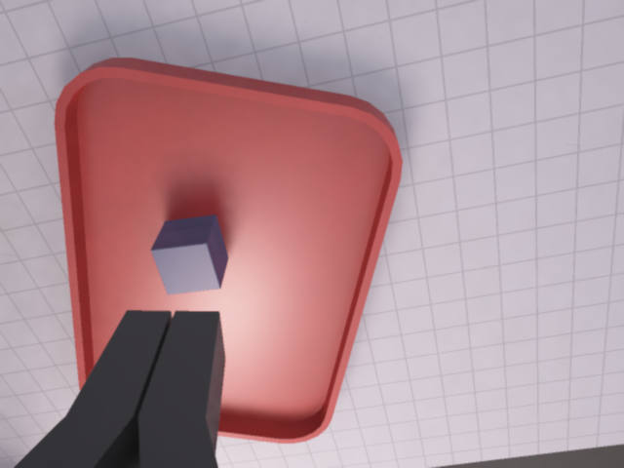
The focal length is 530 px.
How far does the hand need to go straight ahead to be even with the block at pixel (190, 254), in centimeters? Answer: 16.8 cm
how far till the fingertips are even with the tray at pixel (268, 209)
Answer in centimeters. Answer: 20.2 cm
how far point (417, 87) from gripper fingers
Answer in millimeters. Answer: 223 mm
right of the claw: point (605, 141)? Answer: yes
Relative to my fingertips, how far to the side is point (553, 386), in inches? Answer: 8.4 in right
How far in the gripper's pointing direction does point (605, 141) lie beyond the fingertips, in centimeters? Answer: 20.6 cm
